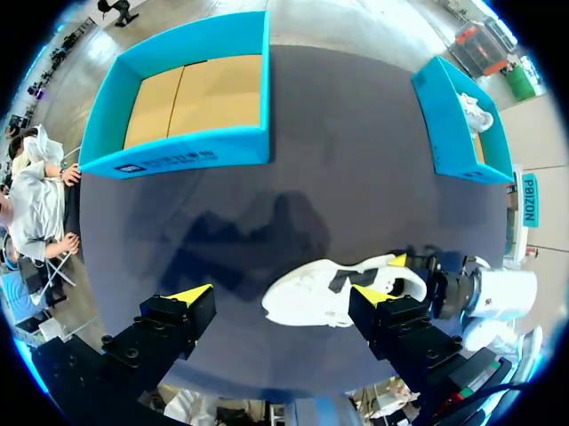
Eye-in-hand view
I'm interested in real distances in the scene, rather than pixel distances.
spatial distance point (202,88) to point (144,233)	344 millimetres
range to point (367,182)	341 millimetres
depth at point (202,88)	315 millimetres
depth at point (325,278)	295 millimetres
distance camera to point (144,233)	326 millimetres
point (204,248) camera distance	333 millimetres
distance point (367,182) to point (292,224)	171 millimetres
